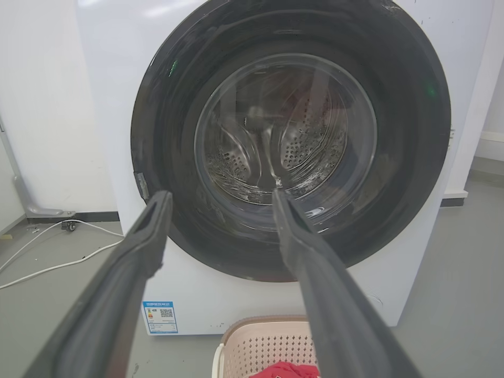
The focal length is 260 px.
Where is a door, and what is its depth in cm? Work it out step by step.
Position in the image: (408, 132)
Edge pixels: (130, 141), (448, 141)
Apparent size = 448 - 130 = 318 px
Real size ~ 48.5 cm
Depth = focal length * real size / apparent size = 260 * 48.5 / 318 = 39.7 cm
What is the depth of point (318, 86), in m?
0.411
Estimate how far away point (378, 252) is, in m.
0.517
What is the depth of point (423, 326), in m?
0.638
